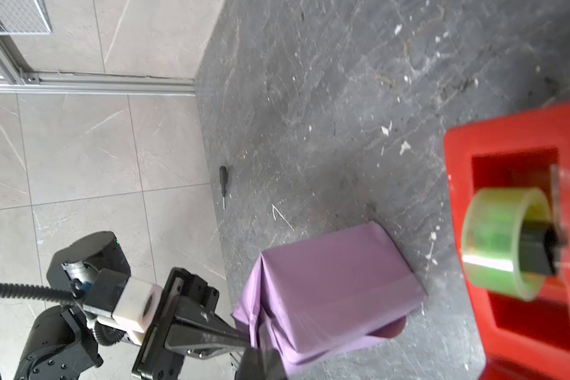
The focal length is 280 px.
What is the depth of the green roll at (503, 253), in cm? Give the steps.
Physical size ≈ 4.5 cm
Endpoints: (500, 292), (509, 188)
Apparent size = sqrt((509 - 500)^2 + (292 - 188)^2) = 104 px
Depth = focal length * physical size / apparent size = 280 * 4.5 / 104 = 12.1 cm
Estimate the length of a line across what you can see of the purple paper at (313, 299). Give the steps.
Physical size ≈ 14.9 cm
Endpoints: (245, 324), (407, 266)
Apparent size = sqrt((407 - 245)^2 + (324 - 266)^2) = 172 px
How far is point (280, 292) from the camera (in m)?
0.202
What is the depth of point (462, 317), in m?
0.214
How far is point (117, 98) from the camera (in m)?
0.784
